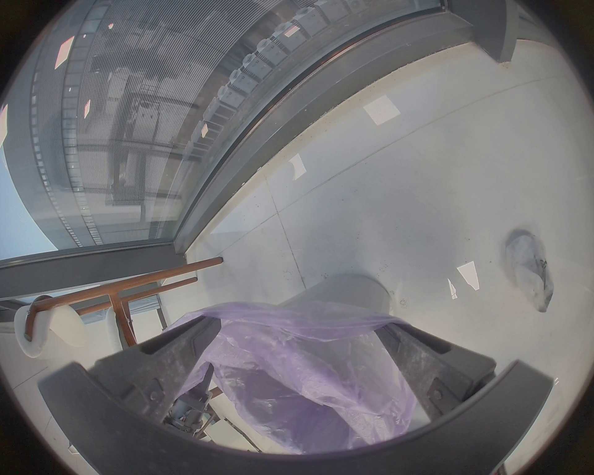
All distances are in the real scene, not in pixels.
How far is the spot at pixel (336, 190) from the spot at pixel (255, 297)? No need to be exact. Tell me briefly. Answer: Looks like 384 millimeters.
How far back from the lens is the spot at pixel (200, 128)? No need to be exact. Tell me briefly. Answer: Estimated at 294 millimeters.
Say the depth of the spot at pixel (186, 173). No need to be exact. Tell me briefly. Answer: Approximately 412 millimeters.
